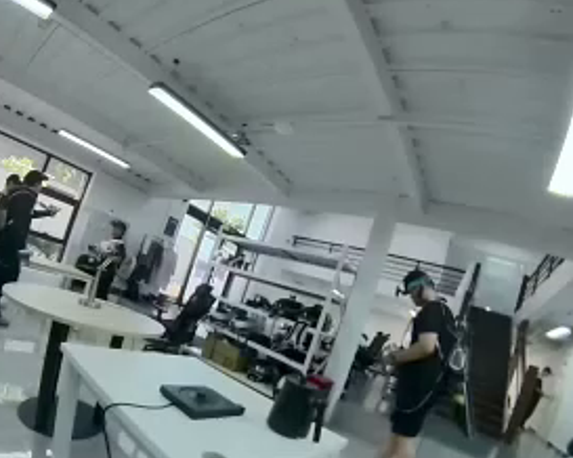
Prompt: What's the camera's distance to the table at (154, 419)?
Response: It's 0.6 metres away.

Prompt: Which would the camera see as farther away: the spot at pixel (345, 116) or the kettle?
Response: The spot at pixel (345, 116) is the more distant one.

